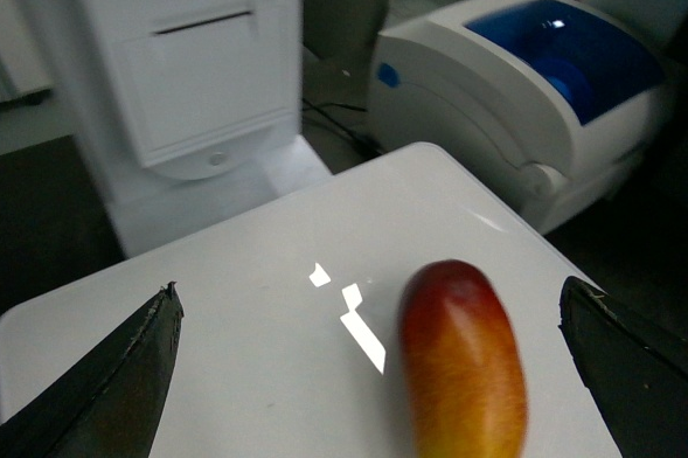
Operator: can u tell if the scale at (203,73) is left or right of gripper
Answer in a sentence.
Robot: To line up with the scale at (203,73), the gripper must shift left.
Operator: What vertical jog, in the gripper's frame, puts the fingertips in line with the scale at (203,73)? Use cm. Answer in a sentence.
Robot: The up/down offset of the scale at (203,73) from the tool axis, in the gripper's own frame, is 2.1 centimeters down.
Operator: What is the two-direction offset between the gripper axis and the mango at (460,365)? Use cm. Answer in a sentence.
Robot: In the gripper frame, pointing the fingers straight at the mango at (460,365) calls for a shift of 5.5 centimeters to the right and 11.4 centimeters down.
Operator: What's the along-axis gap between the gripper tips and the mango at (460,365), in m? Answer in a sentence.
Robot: In the pointing direction, the distance still to close between the jaws and the mango at (460,365) is 0.073 meters.
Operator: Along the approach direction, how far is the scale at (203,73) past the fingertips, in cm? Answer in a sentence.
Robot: Measured along the approach axis, the fingertips are short of the scale at (203,73) by 22.7 centimeters.
